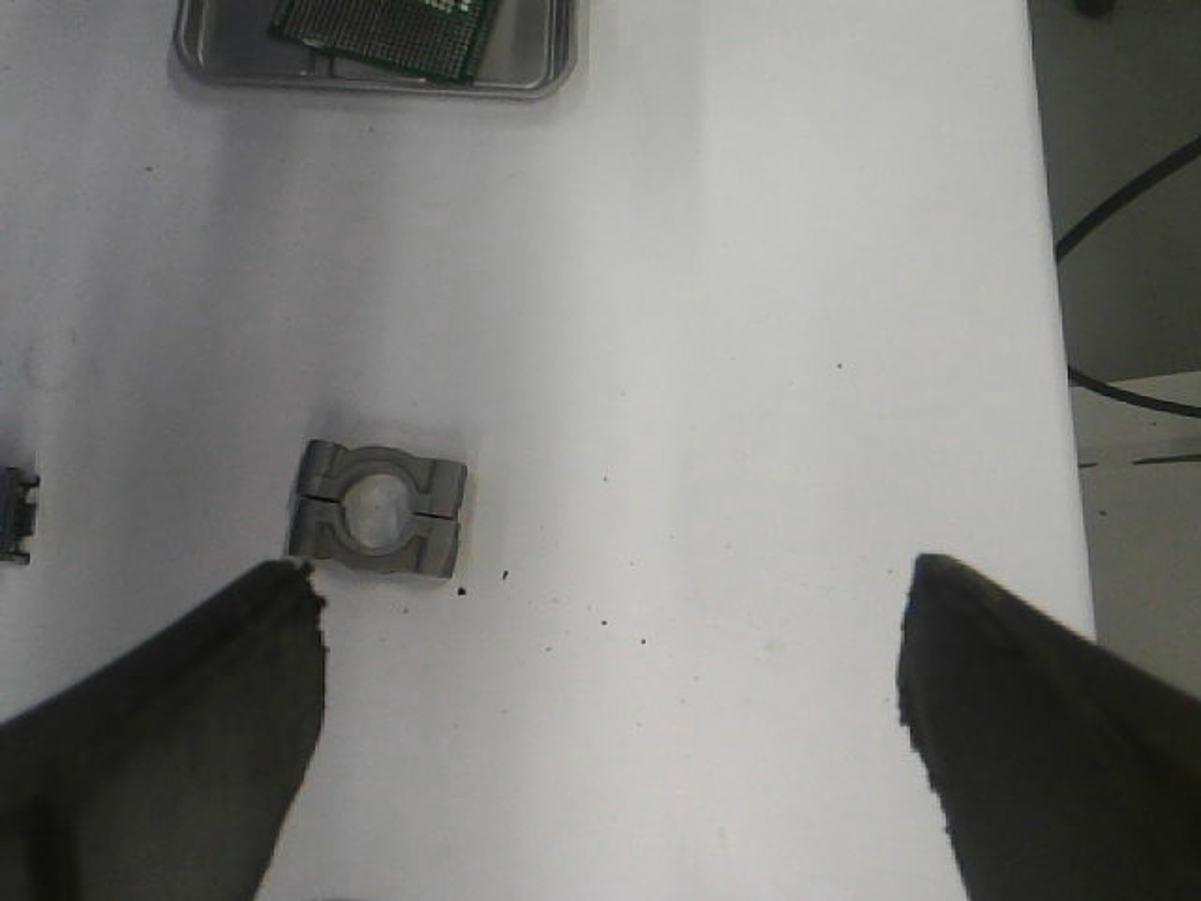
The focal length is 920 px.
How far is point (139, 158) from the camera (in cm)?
33.4
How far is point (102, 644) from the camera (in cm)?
29.5
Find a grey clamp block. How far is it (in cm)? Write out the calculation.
Location: (423, 549)
Edges: (297, 497), (457, 520)
Size in pixels = √((457 − 297)² + (520 − 497)²) = 162 px
Real size ≈ 5.2 cm
Distance from the camera = focal length × real size / size in pixels = 920 × 5.2 / 162 = 29.5 cm
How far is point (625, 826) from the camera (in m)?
0.289
